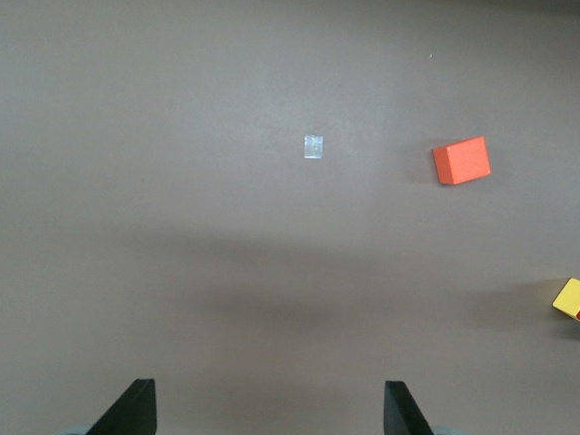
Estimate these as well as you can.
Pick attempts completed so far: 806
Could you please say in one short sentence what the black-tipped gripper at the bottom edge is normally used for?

It is normally used for grasping and moving objects.

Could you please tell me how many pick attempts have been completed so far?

806 pick attempts

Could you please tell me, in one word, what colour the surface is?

Grey

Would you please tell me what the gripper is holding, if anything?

Nothing, it is empty

Tell me how much farther the gripper must advance to line up with the orange cube at (462, 161).

340 millimetres

Which direction and how far sideways to align the fingertips with the orange cube at (462, 161)?

Right 221 millimetres

